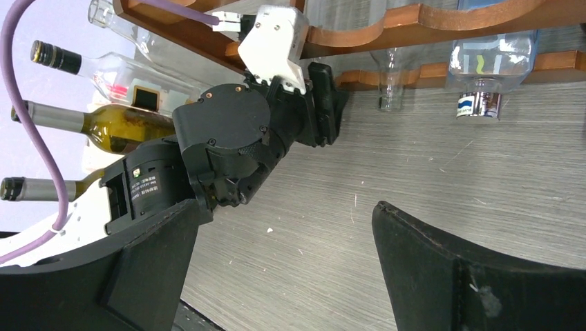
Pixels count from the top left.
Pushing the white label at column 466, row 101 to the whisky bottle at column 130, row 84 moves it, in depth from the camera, farther
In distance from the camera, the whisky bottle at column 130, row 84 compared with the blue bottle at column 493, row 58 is farther.
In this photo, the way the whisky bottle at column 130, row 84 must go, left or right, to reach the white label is right.
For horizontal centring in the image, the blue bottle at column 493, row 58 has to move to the left.
